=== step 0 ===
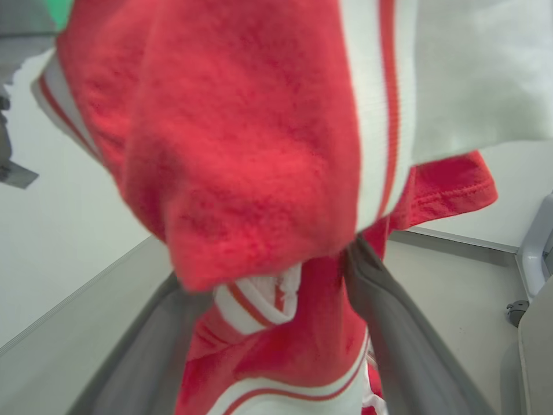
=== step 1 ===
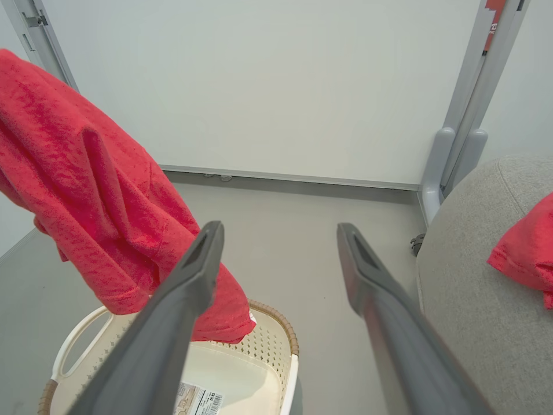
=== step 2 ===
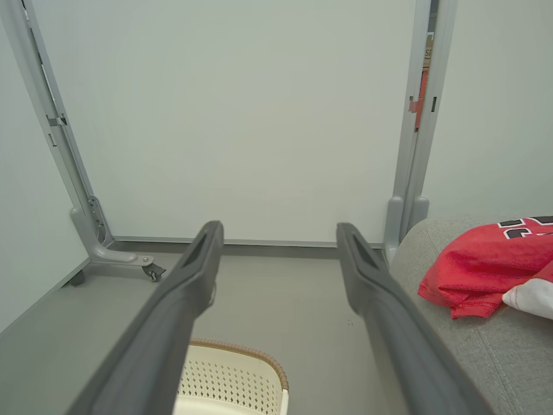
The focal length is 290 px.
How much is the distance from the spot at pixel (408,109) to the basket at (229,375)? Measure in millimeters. 717
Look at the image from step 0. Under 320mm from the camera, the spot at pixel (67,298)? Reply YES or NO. NO
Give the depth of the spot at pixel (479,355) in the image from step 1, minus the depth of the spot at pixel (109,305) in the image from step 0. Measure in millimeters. -452
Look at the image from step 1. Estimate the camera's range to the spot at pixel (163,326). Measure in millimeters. 68
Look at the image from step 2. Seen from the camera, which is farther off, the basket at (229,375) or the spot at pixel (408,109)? spot at pixel (408,109)
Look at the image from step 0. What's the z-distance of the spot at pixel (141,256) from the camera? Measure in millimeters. 861
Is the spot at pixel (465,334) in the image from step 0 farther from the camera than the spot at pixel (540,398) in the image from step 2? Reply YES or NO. YES
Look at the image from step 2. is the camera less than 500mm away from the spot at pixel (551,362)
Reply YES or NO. YES
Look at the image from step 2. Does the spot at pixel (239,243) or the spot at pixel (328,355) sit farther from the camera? spot at pixel (239,243)
